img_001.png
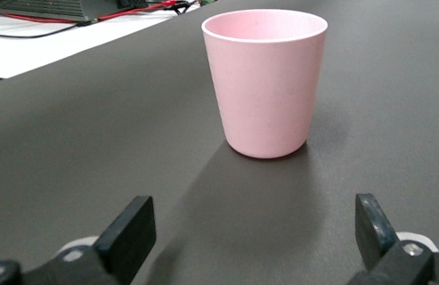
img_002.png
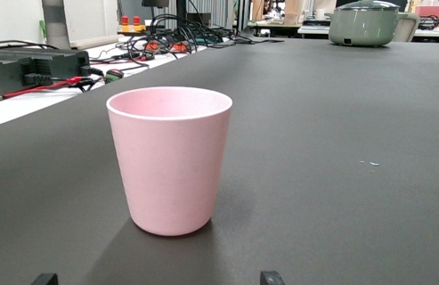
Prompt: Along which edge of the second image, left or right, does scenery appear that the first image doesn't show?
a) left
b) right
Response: b) right

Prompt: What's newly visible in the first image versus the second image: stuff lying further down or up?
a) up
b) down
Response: b) down

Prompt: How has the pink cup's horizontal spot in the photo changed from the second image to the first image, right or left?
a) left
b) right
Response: b) right

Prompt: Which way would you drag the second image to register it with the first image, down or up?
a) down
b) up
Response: b) up

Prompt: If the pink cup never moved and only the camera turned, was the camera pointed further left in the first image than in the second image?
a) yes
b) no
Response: a) yes

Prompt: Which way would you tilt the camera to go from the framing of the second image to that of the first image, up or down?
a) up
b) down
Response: b) down

